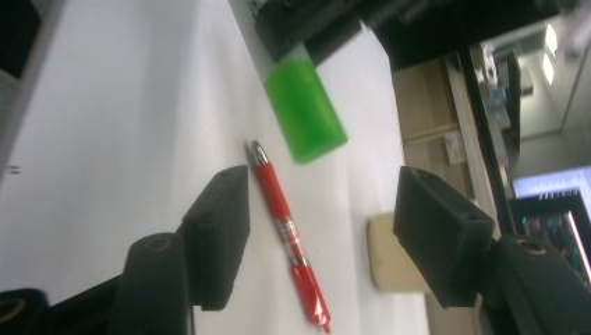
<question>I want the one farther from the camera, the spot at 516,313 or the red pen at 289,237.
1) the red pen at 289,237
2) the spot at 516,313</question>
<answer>1</answer>
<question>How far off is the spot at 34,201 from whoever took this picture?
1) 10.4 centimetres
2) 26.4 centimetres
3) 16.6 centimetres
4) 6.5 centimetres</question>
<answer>1</answer>
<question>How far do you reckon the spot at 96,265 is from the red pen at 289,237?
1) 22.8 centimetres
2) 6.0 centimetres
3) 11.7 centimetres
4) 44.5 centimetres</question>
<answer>3</answer>
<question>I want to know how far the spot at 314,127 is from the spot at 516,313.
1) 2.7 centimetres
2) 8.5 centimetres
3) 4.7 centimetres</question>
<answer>2</answer>
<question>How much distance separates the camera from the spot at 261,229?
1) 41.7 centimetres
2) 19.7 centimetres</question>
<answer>2</answer>
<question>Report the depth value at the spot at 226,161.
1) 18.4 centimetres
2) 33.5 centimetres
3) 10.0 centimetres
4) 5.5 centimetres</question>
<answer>1</answer>
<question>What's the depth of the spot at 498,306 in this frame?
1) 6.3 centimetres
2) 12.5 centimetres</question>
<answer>1</answer>
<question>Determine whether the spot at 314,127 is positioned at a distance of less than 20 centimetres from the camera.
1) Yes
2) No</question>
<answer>1</answer>
